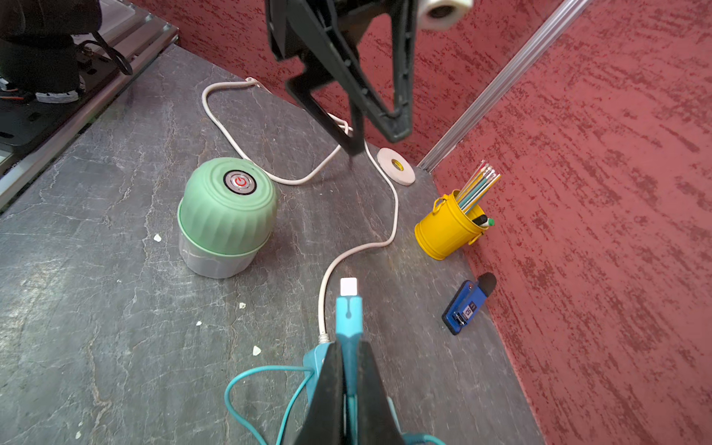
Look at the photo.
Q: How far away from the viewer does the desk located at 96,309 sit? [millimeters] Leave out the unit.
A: 218
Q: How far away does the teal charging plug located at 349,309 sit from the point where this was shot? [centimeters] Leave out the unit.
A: 10
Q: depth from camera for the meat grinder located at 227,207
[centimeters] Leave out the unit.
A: 22
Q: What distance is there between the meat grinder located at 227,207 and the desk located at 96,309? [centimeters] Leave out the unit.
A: 14
